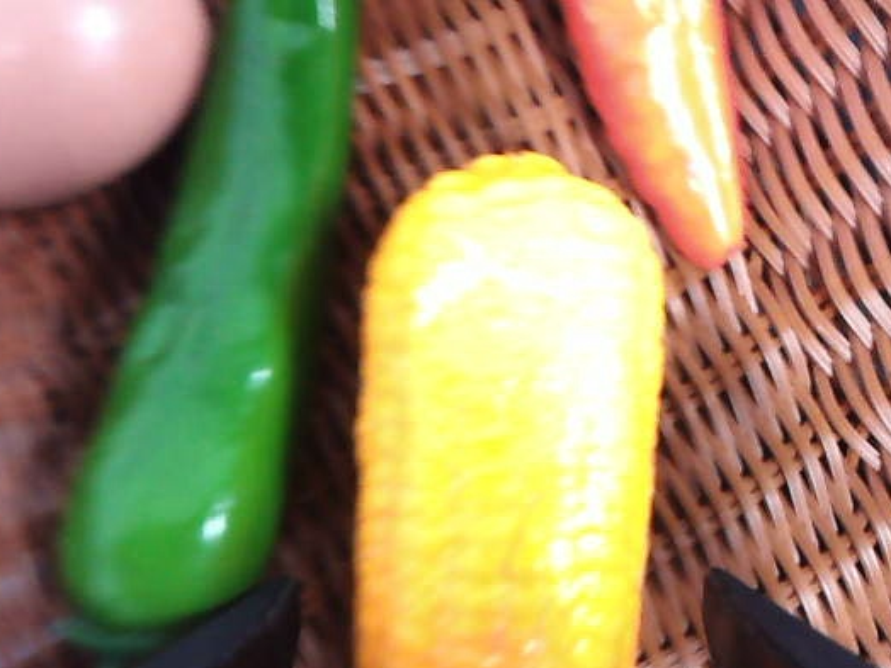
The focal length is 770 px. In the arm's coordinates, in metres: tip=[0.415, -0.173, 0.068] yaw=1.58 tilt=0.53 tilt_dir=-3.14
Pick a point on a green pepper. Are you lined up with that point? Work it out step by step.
Green pepper: pixel (175, 502)
Where the gripper would land: (510, 594)
Error right in the image: about -0.051 m
Error up in the image: about 0.014 m
Image right, in the arm's axes = (cos(yaw), sin(yaw)) = (cos(1.58), sin(1.58)) = (-0.009, 1.000)
Image up, in the arm's axes = (-sin(yaw), cos(yaw)) = (-1.000, -0.009)
Move = error right * image right + error up * image up = -0.051 * (-0.009, 1.000) + 0.014 * (-1.000, -0.009) = (-0.014, -0.051) m
Goal = tip + move = (0.415, -0.173) + (-0.014, -0.051) = (0.401, -0.224) m
Distance to move = sqrt((-0.014)^2 + (-0.051)^2) = 0.053 m
Lined up (within 0.02 m)? 0.053 >= 0.02, so no
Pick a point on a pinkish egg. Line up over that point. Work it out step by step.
Pinkish egg: pixel (70, 89)
Where the gripper would land: (510, 594)
Error right in the image: about -0.071 m
Error up in the image: about 0.083 m
Image right, in the arm's axes = (cos(yaw), sin(yaw)) = (cos(1.58), sin(1.58)) = (-0.009, 1.000)
Image up, in the arm's axes = (-sin(yaw), cos(yaw)) = (-1.000, -0.009)
Move = error right * image right + error up * image up = -0.071 * (-0.009, 1.000) + 0.083 * (-1.000, -0.009) = (-0.082, -0.072) m
Goal = tip + move = (0.415, -0.173) + (-0.082, -0.072) = (0.333, -0.245) m
Distance to move = sqrt((-0.082)^2 + (-0.072)^2) = 0.109 m
Lined up before the move (within 0.02 m)? 0.109 >= 0.02, so no
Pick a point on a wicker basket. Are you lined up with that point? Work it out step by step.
Wicker basket: pixel (849, 451)
Where the gripper would land: (510, 594)
Error right in the image: about 0.068 m
Error up in the image: about 0.025 m
Image right, in the arm's axes = (cos(yaw), sin(yaw)) = (cos(1.58), sin(1.58)) = (-0.009, 1.000)
Image up, in the arm's axes = (-sin(yaw), cos(yaw)) = (-1.000, -0.009)
Move = error right * image right + error up * image up = 0.068 * (-0.009, 1.000) + 0.025 * (-1.000, -0.009) = (-0.026, 0.068) m
Goal = tip + move = (0.415, -0.173) + (-0.026, 0.068) = (0.389, -0.105) m
Distance to move = sqrt((-0.026)^2 + 0.068^2) = 0.073 m
Lined up (within 0.02 m)? 0.073 >= 0.02, so no
